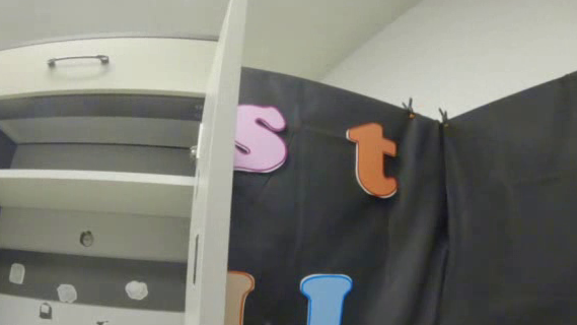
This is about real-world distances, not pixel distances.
Prompt: Please give distance of point x=501, y=185 from point x=15, y=232. A rough figure will do.
Response: About 1.27 meters apart.

Prompt: Report the depth value at point x=518, y=192. A rough figure will do.
Response: The camera is 0.75 meters from point x=518, y=192.

Prompt: Looking from the camera, how much further away is point x=501, y=185 than point x=7, y=152? A rough figure will do.
Response: Roughly 0.24 meters farther from the camera.

Prompt: Relative to point x=74, y=196, how far back does point x=495, y=244 sit? A rough figure will do.
Response: Roughly 0.26 meters.

Prompt: need distance point x=518, y=192 to point x=7, y=152
A rough figure will do.
Response: Around 1.31 meters, point to point.

Prompt: So how far away from us is point x=421, y=262 in this picture? A rough figure will do.
Response: 0.86 meters from the camera.

Prompt: What's the camera depth reading for point x=15, y=232? A rough figure will do.
Response: Roughly 0.53 meters from the viewpoint.

